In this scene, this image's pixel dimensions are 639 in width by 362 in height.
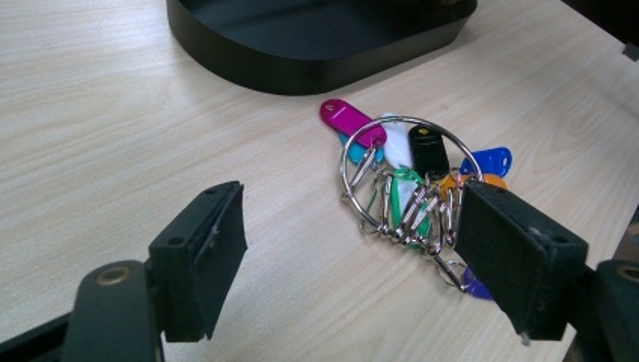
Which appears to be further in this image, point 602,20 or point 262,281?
point 602,20

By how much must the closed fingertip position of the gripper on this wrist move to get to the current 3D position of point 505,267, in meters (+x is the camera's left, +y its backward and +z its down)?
(-0.034, 0.037, 0.013)

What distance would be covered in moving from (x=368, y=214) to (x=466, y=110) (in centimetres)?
14.5

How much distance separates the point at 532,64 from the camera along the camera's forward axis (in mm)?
340

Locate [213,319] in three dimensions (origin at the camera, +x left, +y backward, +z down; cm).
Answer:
(2.5, -7.6, 3.2)

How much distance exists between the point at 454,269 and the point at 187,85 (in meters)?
0.19

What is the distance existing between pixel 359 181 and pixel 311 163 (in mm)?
30

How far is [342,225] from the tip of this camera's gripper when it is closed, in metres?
0.06

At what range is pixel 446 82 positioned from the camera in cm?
27.5

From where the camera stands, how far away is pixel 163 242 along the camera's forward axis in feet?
0.22

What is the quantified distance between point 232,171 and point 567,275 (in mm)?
147

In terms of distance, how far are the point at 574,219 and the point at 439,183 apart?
0.376 ft

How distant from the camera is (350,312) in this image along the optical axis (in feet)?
0.49

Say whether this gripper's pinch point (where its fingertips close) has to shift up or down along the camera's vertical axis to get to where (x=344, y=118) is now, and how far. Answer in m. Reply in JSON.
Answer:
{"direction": "up", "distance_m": 0.047}

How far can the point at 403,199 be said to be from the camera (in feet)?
0.61

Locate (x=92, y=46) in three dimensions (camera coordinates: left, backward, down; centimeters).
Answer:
(13.4, -19.2, -8.0)

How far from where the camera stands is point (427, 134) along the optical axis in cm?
21.6

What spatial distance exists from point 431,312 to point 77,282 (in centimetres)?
15.7

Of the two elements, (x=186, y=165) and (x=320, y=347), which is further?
(x=186, y=165)

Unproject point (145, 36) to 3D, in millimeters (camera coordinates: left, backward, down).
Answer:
(111, -207, -92)

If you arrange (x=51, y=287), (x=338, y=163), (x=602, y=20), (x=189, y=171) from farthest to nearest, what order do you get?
(x=602, y=20), (x=338, y=163), (x=189, y=171), (x=51, y=287)

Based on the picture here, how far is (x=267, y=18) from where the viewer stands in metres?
0.25

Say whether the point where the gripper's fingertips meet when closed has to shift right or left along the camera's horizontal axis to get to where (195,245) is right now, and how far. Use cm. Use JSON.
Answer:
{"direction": "left", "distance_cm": 3.6}

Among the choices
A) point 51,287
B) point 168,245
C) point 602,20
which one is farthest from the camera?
point 602,20

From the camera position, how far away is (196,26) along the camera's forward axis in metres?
0.19

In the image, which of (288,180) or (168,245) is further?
(288,180)

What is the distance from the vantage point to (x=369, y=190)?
191 millimetres
